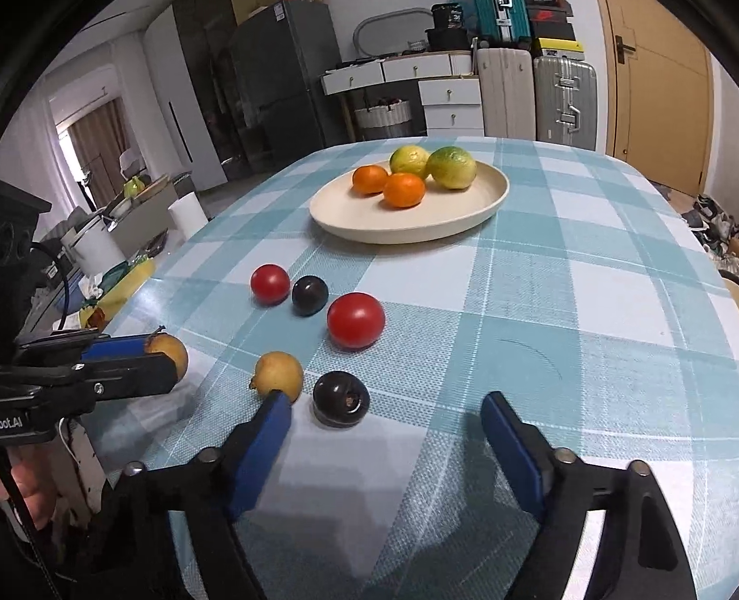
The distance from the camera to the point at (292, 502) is 11 centimetres.
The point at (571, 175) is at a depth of 32 centimetres.
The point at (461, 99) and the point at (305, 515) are 192 centimetres apart.
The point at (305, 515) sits 11 centimetres from the camera.
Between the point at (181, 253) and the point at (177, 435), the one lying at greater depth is the point at (181, 253).
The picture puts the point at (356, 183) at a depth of 32 centimetres.
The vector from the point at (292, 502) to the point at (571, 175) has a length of 47 centimetres.
